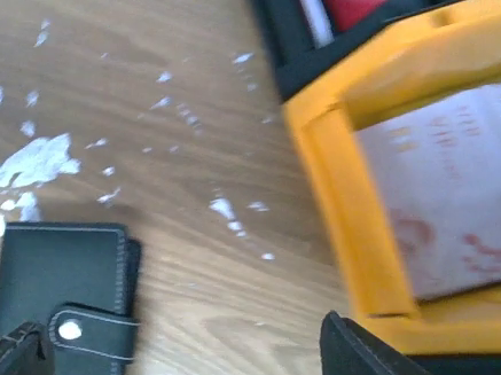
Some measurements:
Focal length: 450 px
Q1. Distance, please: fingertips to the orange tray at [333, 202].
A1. The orange tray at [333, 202] is 126 millimeters away.

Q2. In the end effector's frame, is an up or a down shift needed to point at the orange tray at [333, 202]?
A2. Move down.

